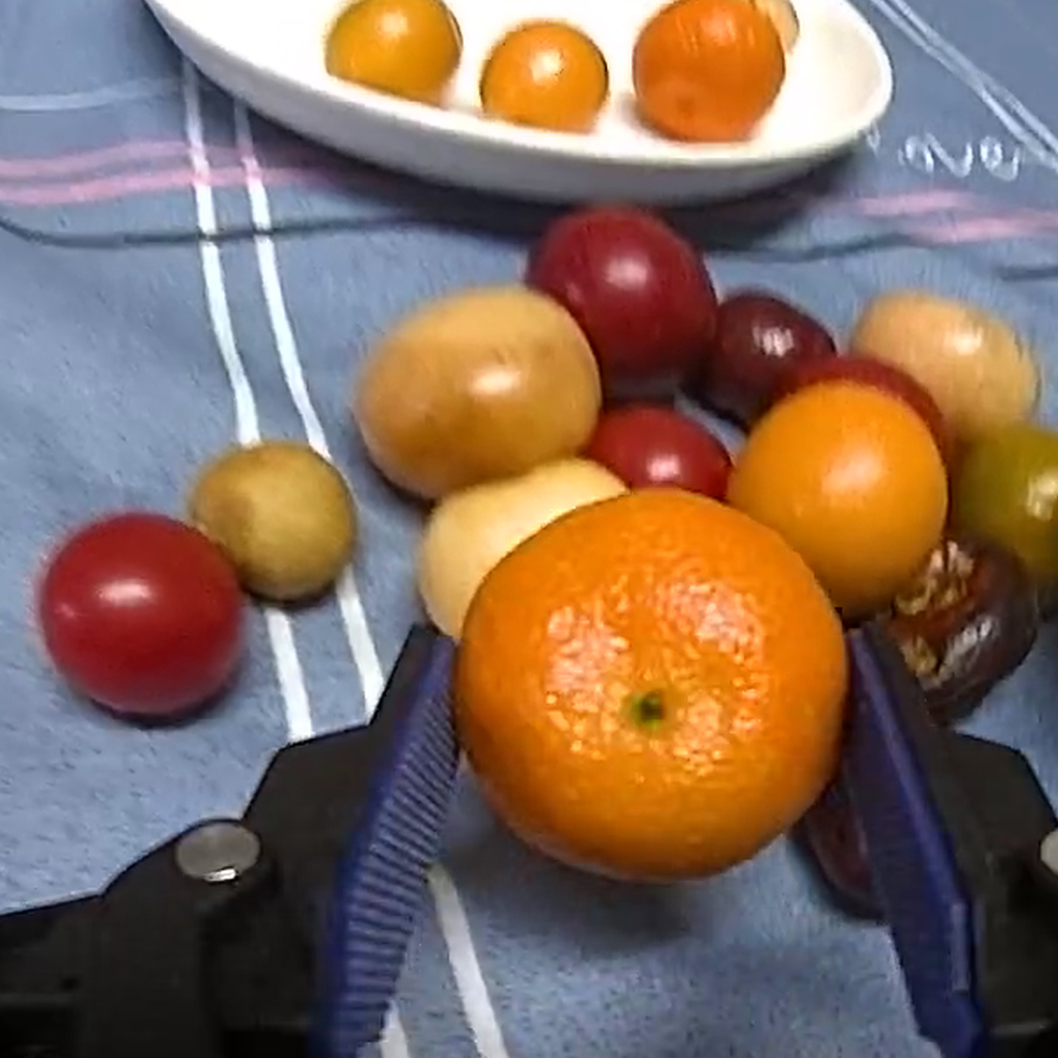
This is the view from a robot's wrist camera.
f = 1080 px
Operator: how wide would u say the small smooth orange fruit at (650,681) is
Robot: Close to 4.2 cm.
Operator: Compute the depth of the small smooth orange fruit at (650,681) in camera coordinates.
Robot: The small smooth orange fruit at (650,681) sits about 10.4 cm away.
